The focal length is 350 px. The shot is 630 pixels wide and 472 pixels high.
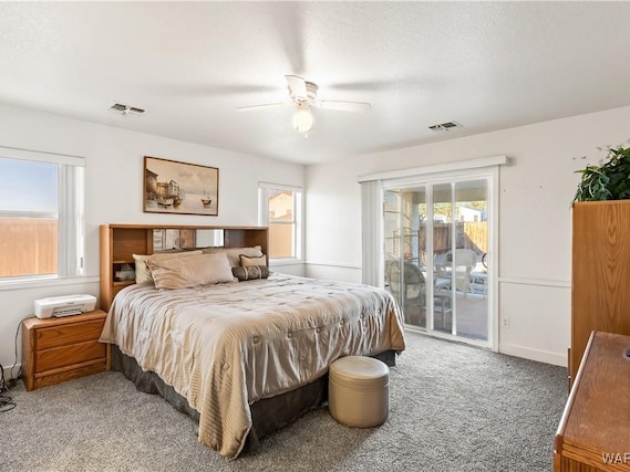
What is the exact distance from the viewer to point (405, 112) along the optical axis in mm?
3212

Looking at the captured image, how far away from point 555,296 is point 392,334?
174 cm

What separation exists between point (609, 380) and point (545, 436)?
1214mm

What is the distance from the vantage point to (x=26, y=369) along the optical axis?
9.49 ft

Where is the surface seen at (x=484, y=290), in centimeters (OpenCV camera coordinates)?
(197, 63, 404)

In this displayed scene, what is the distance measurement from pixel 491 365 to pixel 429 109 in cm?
255

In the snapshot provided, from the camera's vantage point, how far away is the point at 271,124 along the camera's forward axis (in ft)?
11.7

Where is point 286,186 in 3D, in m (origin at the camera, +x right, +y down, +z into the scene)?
(-0.46, -0.79, 5.48)

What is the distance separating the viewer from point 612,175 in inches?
79.5

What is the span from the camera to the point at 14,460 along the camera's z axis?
6.41 feet

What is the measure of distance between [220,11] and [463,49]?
142 centimetres

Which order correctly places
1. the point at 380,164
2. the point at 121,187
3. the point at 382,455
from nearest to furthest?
the point at 382,455 < the point at 121,187 < the point at 380,164

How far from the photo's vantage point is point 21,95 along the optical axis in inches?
110

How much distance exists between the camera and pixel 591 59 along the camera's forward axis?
2.23 m

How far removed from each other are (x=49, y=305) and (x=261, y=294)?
6.00 ft

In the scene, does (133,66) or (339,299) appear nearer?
(133,66)

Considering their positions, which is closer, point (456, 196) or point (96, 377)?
point (96, 377)

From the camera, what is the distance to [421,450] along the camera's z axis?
2.08 meters

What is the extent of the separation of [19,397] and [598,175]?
4361 millimetres

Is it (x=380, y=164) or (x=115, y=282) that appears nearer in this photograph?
(x=115, y=282)

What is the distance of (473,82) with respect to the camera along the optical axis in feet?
8.44

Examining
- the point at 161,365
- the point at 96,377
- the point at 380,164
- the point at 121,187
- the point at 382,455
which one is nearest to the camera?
the point at 382,455

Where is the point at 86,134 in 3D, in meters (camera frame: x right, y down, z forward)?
(-2.32, -1.04, 3.48)
